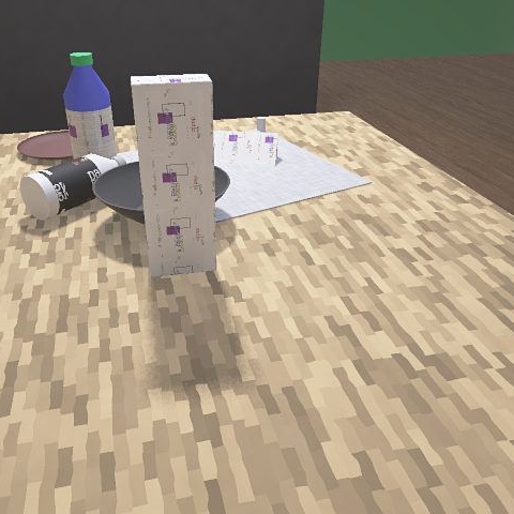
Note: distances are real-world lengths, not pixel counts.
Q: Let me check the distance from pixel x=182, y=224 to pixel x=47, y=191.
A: 22 centimetres
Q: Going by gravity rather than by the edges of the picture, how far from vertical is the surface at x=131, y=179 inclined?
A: 46 deg
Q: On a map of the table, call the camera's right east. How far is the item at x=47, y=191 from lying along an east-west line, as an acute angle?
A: 56 deg
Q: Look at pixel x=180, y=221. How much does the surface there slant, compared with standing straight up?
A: 0 deg
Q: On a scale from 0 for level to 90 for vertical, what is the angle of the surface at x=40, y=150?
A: 3 deg
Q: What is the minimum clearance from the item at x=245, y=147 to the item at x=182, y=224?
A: 29 centimetres
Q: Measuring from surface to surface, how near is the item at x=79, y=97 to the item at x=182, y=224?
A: 26 centimetres
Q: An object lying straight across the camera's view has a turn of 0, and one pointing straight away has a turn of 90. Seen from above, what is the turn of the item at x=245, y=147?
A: 6 deg
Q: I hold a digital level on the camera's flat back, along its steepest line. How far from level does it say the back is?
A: 59 deg
